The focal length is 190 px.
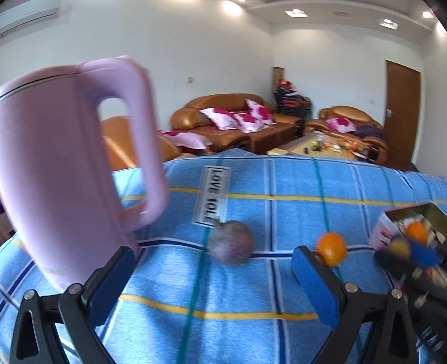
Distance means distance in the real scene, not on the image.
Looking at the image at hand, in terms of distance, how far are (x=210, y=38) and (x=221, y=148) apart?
77.24 inches

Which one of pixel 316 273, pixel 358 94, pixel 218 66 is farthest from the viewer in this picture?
pixel 358 94

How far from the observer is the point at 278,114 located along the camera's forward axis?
3246 millimetres

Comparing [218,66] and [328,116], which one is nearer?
[218,66]

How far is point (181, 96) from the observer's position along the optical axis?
2.296 m

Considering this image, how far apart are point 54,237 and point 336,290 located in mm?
194

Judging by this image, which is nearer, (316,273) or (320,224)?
(316,273)

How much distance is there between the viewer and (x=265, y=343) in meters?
0.107

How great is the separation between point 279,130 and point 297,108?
49.80 inches

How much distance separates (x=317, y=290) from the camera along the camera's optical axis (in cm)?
7.3

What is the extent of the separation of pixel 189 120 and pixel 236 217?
210.1 centimetres

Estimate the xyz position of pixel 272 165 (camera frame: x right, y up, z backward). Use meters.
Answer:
(0.075, 0.025, -0.282)

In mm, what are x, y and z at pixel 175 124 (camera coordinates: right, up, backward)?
(-594, 718, -2235)

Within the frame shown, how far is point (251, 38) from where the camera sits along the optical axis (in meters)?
2.960

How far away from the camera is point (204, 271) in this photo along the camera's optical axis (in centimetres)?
17.7

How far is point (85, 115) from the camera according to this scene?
11.4cm

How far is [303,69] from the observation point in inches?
133.71
